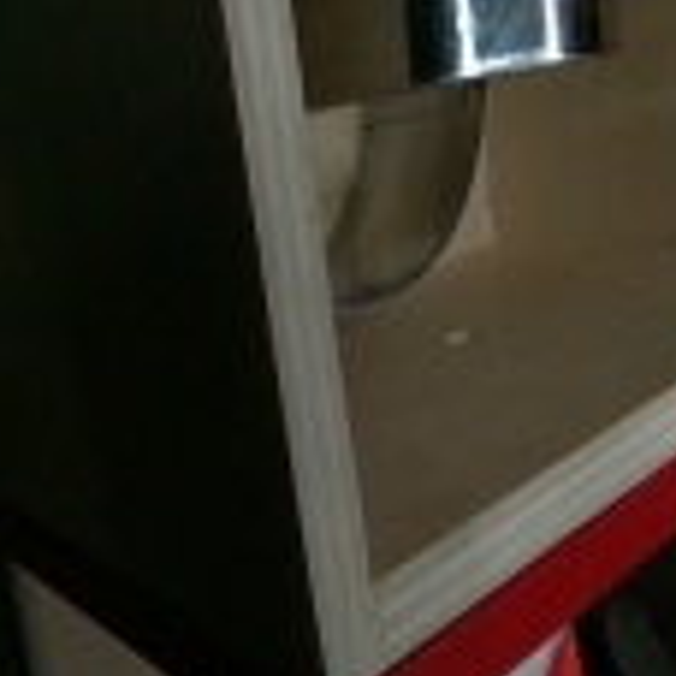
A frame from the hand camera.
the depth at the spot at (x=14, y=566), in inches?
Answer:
5.1
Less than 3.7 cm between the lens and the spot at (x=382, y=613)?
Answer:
No.
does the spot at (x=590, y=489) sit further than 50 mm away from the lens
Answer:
Yes.
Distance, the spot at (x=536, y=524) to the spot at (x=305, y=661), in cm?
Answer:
2.4
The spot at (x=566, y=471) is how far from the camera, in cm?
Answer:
8.6
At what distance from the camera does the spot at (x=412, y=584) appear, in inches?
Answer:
3.0
